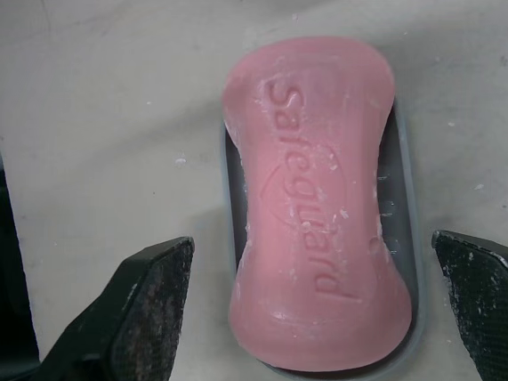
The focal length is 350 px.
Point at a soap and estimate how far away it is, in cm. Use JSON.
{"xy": [311, 239], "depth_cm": 8.2}
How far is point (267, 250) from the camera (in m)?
0.086
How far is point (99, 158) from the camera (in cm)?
13.6
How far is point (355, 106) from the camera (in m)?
0.086
